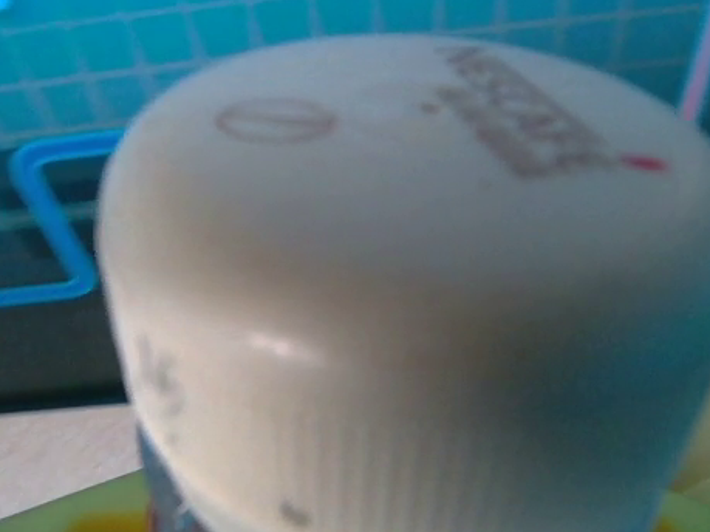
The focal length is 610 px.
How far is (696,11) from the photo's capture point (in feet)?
1.19

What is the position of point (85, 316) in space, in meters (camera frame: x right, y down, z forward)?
(-0.238, 0.044, 0.535)

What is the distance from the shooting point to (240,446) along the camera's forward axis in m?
0.05

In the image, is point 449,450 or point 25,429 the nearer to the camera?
point 449,450

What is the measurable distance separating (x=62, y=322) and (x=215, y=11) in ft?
1.07

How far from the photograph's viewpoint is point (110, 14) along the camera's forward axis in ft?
1.16

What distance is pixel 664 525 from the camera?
6.6 cm

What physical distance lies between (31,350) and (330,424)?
0.60 metres

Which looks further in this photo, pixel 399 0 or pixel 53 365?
pixel 53 365

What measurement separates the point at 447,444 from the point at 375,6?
0.35 metres

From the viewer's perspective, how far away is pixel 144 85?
387 millimetres

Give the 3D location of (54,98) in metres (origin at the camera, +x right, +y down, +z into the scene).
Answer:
(-0.196, -0.110, 0.390)

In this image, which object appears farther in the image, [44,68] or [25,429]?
[25,429]

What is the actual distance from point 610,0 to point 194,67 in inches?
10.16

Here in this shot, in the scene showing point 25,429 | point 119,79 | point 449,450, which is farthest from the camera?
point 25,429

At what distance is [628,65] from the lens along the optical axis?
1.268 feet

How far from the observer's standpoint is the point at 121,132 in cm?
41.0

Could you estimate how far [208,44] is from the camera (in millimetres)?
369

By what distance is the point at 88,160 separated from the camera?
424 millimetres

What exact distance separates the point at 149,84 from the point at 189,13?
0.06 m

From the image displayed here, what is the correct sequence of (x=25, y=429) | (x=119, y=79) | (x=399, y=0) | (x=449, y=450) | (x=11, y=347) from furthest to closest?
(x=25, y=429) > (x=11, y=347) > (x=119, y=79) > (x=399, y=0) > (x=449, y=450)

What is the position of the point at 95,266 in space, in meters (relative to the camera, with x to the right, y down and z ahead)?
(-0.214, 0.001, 0.496)

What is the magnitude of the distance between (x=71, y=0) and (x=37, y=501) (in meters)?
0.43
